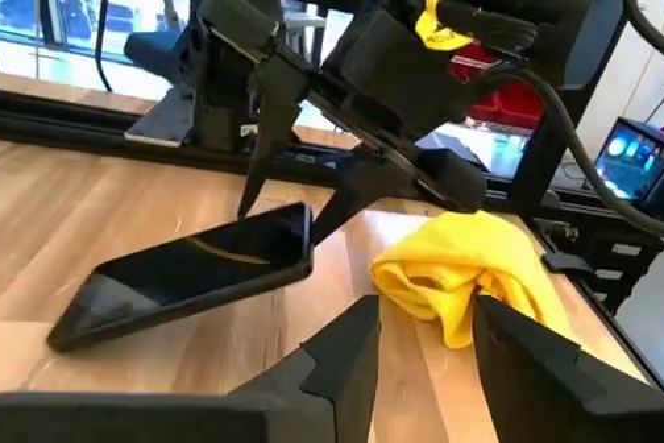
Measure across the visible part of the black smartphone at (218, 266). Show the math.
True size ≈ 14.8 cm
Edge pixels: (63, 314), (309, 238)
Size in the image = √((309 − 63)² + (314 − 238)²) = 257 px
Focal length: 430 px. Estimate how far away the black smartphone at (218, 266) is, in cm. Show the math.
Depth = focal length × true size / size in the image = 430 × 14.8 / 257 = 24.8 cm
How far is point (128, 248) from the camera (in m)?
0.31
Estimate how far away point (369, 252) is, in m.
0.39
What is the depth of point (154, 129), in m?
0.41
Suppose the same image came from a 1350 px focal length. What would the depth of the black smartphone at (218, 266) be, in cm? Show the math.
Depth = focal length × true size / size in the image = 1350 × 14.8 / 257 = 77.7 cm
